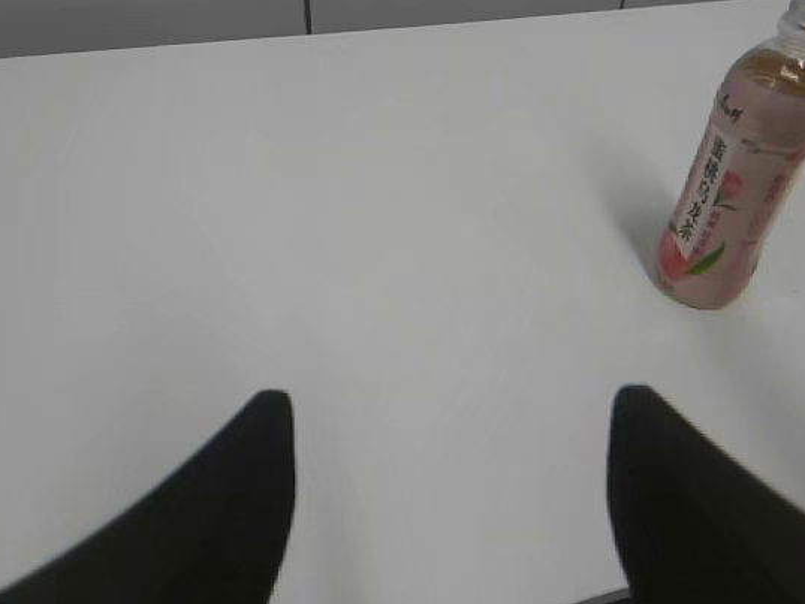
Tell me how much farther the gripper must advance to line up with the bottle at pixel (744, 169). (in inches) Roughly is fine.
Approx. 12 in.
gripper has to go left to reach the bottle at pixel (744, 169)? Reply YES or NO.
NO
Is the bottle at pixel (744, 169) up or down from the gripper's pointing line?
Down.
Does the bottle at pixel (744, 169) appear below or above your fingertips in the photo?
Above.
